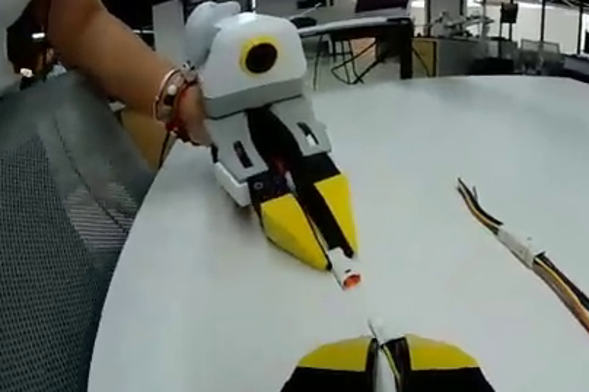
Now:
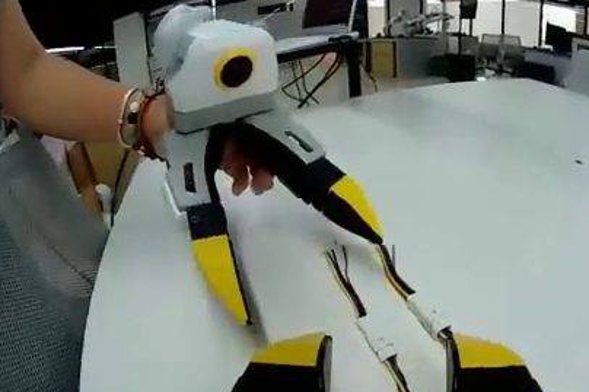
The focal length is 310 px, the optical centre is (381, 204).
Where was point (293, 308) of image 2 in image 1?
[367, 232]
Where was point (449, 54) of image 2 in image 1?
[489, 58]
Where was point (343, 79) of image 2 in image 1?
[394, 63]
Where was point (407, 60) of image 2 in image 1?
[447, 61]
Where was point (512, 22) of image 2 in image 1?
[551, 29]
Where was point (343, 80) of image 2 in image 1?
[394, 64]
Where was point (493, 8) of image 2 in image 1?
[533, 14]
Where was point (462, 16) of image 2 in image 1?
[503, 20]
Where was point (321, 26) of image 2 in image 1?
[376, 10]
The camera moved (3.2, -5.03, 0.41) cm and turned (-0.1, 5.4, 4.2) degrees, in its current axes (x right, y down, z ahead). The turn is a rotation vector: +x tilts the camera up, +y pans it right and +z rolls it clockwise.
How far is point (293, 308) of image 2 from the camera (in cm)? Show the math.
In image 1: (367, 232)
Lens distortion: too large to triangulate
Estimated depth: about 19.3 cm
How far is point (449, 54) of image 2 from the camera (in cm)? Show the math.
In image 1: (489, 58)
Lens distortion: too large to triangulate
Estimated depth: about 442.9 cm
